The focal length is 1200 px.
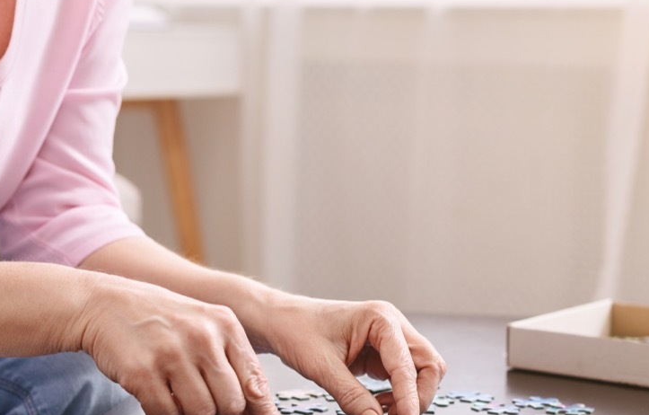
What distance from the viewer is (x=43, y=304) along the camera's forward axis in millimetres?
962

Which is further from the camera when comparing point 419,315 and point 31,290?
point 419,315

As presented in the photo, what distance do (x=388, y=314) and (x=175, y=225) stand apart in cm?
245

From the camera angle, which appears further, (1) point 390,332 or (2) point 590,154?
(2) point 590,154

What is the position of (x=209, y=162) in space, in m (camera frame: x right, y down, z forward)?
(-0.32, -0.13, 3.38)

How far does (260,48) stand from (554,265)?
0.97 meters

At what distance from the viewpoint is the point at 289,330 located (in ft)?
3.54

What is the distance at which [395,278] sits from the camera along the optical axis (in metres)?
3.13

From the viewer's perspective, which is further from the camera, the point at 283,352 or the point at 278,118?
the point at 278,118

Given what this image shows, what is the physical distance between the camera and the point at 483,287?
303cm

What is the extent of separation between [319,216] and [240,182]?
0.84 ft

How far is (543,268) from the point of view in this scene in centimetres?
299

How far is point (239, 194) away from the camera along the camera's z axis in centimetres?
332

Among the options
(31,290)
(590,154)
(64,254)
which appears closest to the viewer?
(31,290)

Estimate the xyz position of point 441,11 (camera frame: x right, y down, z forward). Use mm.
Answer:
(292, -490, 2983)

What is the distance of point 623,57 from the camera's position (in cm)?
278

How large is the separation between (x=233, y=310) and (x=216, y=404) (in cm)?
24

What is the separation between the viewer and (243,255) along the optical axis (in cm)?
331

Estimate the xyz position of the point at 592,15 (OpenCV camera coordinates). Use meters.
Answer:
(0.65, -0.46, 2.86)

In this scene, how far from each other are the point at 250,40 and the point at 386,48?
0.38 meters

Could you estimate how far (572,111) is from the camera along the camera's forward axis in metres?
2.91

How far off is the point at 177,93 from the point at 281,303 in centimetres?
193

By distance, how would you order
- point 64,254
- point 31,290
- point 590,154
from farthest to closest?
1. point 590,154
2. point 64,254
3. point 31,290
